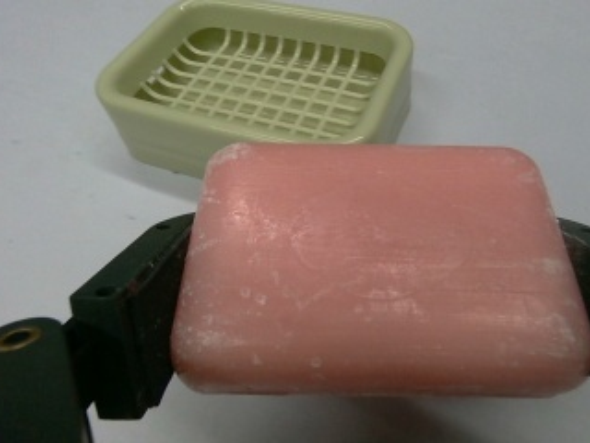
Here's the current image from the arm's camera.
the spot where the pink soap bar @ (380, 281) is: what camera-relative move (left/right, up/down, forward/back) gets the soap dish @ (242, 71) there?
5.1 cm right, 8.1 cm down and 11.8 cm back.
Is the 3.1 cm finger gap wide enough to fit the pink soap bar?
No.
